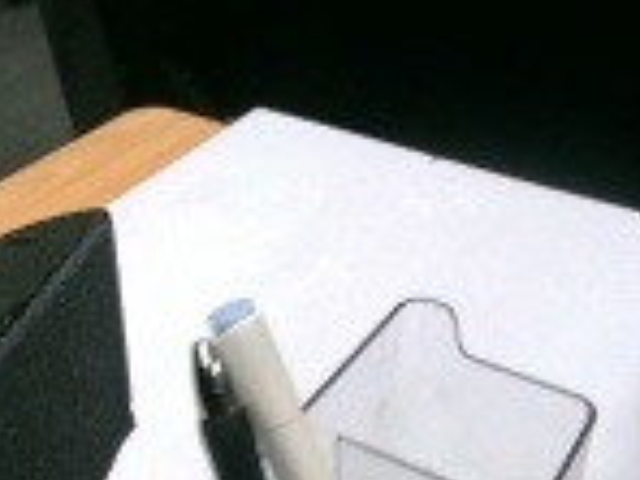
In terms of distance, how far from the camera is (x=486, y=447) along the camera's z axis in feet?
0.925

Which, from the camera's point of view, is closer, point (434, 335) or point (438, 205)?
point (434, 335)

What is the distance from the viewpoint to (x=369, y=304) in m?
0.440

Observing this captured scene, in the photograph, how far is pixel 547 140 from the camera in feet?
3.166

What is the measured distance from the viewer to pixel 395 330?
26.8 centimetres

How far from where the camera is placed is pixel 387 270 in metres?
0.461

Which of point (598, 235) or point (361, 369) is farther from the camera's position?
point (598, 235)

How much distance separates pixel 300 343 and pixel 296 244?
80 millimetres

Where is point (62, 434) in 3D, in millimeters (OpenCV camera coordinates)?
(-25, 19, 92)

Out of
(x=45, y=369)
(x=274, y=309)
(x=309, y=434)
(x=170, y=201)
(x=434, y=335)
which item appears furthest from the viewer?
(x=170, y=201)

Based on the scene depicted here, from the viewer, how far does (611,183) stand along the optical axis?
36.66 inches

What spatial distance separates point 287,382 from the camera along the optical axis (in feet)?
0.691

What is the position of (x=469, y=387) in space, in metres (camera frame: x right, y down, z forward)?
(0.044, 0.044, 0.273)

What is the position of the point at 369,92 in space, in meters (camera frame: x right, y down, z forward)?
(0.062, -0.174, 1.139)

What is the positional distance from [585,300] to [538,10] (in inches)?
21.71

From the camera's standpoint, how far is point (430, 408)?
0.286 m

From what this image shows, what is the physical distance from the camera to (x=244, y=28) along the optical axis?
1.303 metres

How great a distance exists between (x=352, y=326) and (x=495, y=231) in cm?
10.7

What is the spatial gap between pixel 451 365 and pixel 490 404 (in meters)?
0.016

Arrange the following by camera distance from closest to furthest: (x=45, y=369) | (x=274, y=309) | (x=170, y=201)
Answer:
(x=45, y=369) < (x=274, y=309) < (x=170, y=201)

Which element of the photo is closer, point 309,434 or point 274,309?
point 309,434

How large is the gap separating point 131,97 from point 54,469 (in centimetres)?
146.3

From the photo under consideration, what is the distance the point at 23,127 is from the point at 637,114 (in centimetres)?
150.8
